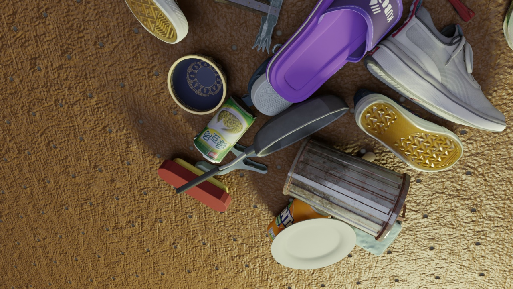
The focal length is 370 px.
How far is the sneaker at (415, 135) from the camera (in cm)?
64.9
